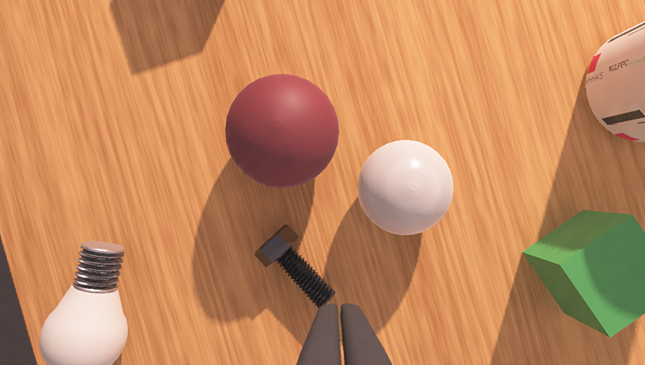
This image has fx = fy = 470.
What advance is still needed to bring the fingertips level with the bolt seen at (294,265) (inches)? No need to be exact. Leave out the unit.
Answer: 6
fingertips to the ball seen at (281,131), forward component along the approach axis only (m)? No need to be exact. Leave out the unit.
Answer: 0.15
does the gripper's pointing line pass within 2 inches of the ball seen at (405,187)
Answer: No.
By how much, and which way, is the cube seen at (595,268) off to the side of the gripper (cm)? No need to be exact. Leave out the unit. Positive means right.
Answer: 15
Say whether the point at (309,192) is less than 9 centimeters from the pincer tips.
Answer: No.
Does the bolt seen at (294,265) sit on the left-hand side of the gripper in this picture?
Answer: Yes.
